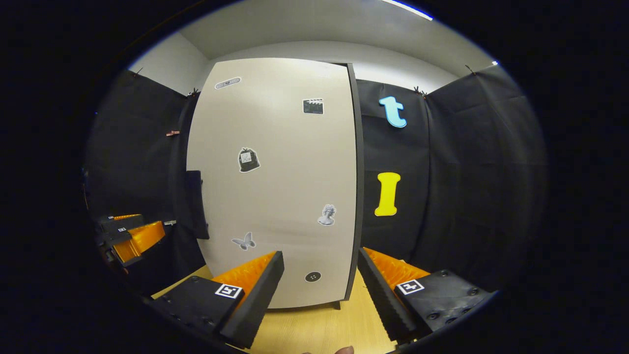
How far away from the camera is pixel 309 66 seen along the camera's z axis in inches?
10.56

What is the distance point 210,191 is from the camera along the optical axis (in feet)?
0.814

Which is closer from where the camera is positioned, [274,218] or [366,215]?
[274,218]

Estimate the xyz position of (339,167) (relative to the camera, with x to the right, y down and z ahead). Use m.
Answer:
(0.045, -0.029, 0.295)

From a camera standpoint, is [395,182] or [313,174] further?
[395,182]

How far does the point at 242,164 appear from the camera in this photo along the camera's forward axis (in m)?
0.258

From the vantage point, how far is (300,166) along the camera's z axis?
280 millimetres

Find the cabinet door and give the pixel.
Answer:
(275, 182)

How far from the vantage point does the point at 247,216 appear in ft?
0.875

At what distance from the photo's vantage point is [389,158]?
0.801 m

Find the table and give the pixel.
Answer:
[319, 329]

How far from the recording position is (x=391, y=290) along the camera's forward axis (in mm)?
64

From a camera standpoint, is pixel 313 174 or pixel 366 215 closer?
pixel 313 174

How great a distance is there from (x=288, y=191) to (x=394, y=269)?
22.4 cm

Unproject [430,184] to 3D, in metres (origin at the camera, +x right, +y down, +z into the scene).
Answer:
(0.704, 0.026, 0.781)

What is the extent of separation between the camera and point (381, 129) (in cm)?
78.8

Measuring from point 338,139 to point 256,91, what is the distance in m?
0.200

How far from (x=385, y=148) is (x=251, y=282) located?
885 millimetres

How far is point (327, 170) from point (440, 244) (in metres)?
0.886
